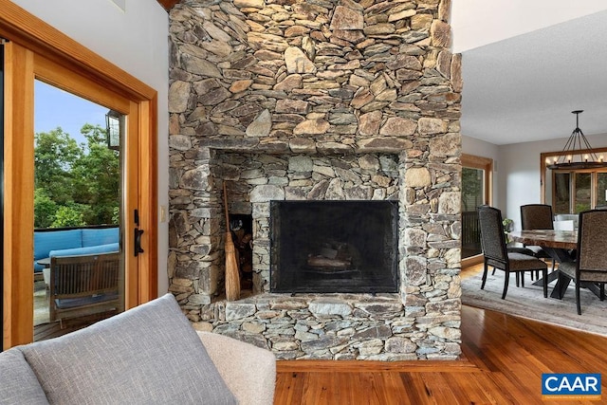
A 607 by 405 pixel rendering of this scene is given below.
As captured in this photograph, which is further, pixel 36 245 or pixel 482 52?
pixel 482 52

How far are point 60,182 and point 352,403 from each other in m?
2.01

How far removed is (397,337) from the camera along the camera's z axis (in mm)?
2496

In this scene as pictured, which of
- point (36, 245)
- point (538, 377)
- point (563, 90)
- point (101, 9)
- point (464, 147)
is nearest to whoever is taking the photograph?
point (36, 245)

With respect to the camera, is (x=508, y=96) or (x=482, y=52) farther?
(x=508, y=96)

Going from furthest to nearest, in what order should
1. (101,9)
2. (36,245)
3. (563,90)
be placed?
(563,90), (101,9), (36,245)

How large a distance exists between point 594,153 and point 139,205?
7.17 metres

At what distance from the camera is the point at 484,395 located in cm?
206

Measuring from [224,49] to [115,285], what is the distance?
71.9 inches

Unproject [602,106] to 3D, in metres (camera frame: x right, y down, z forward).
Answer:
(3.71, -1.19, 4.09)

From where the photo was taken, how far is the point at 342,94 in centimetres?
250

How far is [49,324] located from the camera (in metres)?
1.59

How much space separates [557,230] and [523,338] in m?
2.58

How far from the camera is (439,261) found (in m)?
2.49

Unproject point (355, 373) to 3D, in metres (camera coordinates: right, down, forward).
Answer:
(0.37, 1.22, 2.36)

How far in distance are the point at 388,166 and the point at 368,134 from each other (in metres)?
0.39

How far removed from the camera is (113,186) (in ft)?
6.57

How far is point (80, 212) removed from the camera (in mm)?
1729

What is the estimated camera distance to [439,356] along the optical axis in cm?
247

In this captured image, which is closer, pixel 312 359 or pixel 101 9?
pixel 101 9

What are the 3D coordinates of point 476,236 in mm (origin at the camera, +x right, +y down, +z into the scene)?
(3215, 634, 6117)

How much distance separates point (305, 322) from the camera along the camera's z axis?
2.51 m

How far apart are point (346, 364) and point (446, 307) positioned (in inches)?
34.0
